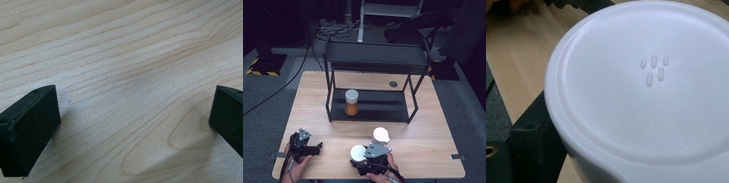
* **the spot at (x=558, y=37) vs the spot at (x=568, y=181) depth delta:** 86 millimeters.
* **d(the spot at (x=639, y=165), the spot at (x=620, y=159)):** 5 millimeters.
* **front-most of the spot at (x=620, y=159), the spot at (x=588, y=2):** The spot at (x=620, y=159).
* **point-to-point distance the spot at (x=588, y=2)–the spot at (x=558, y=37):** 52 millimeters.
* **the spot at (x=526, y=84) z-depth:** 231 millimeters.
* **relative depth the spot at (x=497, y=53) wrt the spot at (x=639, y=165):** 197 millimeters.
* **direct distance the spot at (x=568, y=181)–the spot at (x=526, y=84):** 99 millimeters.
